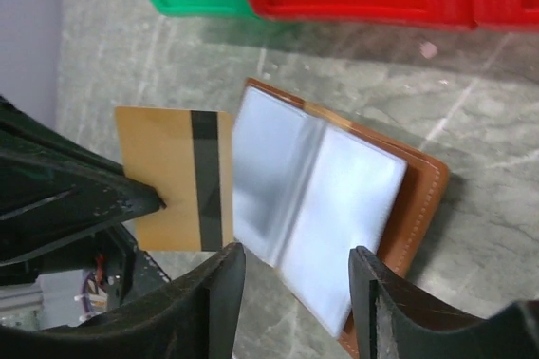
**For a narrow frame that holds only half the photo, right or left, which half should go in so the tan credit card at [176, 149] is excluded?**
right

**Suppose a sheet of paper hides the photo's left half. Would most of the brown card holder at [427, 176] be hidden?**
no

